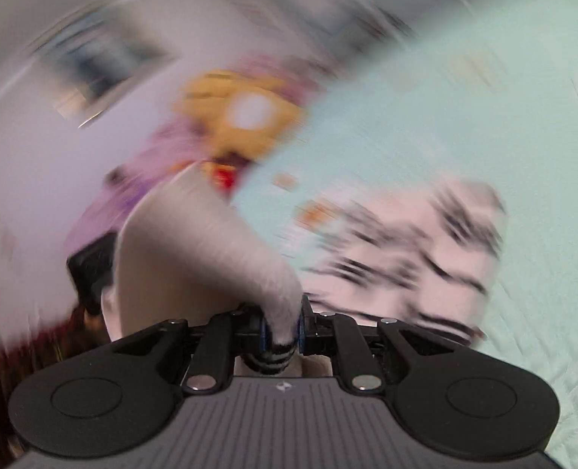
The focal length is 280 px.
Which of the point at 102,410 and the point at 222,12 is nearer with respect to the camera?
the point at 102,410

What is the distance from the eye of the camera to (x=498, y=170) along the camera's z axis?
0.244 meters

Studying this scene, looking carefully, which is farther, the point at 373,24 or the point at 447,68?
the point at 373,24

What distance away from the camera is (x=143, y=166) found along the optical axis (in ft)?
4.226

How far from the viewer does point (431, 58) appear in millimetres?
585

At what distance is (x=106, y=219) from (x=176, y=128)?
61.1 cm

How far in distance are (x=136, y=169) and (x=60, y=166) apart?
0.492m

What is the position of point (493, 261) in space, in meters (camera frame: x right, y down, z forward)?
(0.176, 0.023, 0.196)

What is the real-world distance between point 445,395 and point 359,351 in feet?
0.090

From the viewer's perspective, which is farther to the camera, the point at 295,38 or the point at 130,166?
the point at 295,38

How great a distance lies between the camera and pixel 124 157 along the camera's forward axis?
1333 mm

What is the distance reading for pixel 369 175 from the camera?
45.7cm

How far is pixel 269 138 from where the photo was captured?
1318 millimetres

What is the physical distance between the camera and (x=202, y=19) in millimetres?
1597

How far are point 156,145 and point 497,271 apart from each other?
1520 mm

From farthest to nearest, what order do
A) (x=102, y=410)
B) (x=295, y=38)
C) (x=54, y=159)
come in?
(x=295, y=38) > (x=54, y=159) > (x=102, y=410)

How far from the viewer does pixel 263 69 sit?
64.35 inches

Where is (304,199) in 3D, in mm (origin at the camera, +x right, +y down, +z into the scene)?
(34, -75, 602)

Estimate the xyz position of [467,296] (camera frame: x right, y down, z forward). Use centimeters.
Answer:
(14.5, 5.0, 19.2)

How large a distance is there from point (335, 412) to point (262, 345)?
44mm

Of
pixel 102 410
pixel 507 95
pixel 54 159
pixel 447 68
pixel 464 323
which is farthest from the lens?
pixel 54 159

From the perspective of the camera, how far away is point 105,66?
1245 millimetres

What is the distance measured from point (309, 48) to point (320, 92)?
3.922 ft
